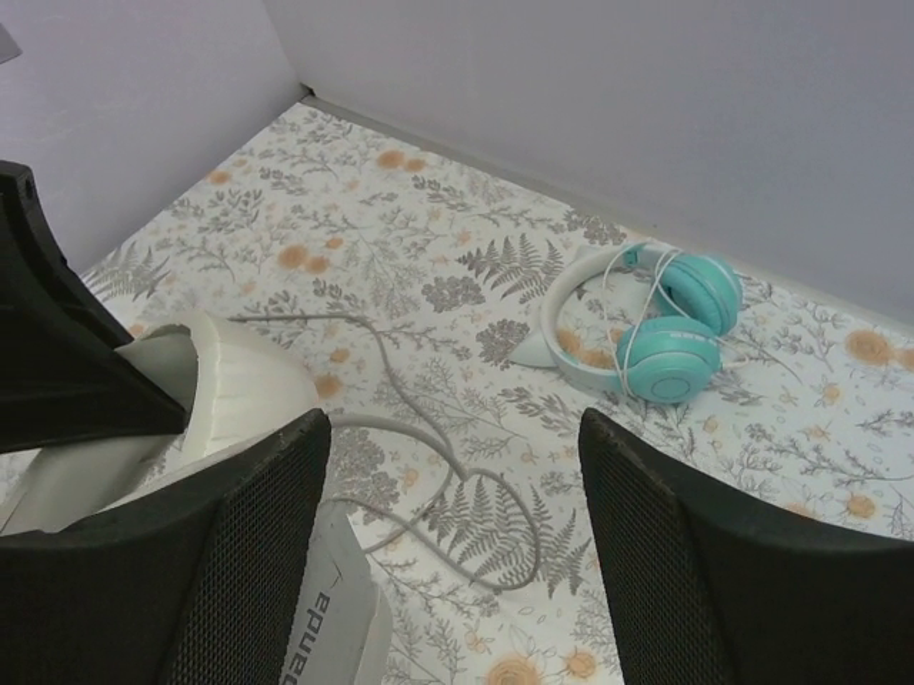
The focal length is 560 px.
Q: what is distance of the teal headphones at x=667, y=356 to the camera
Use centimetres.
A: 47.6
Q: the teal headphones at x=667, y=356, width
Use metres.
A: 0.177
